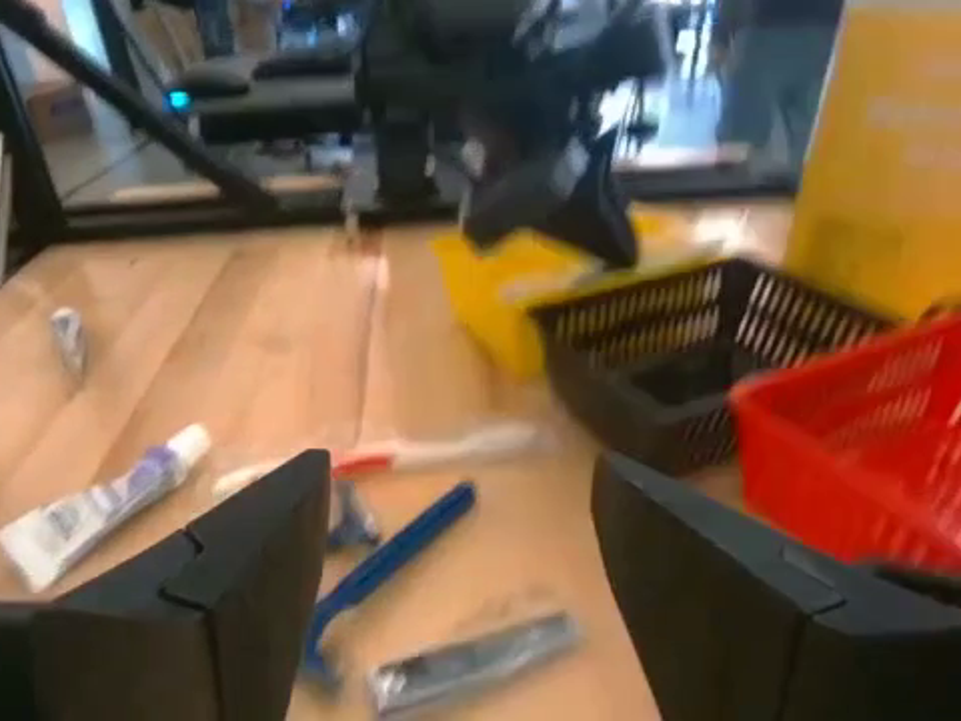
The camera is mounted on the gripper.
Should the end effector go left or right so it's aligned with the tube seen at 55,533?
left

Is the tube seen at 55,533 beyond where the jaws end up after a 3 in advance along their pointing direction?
Yep

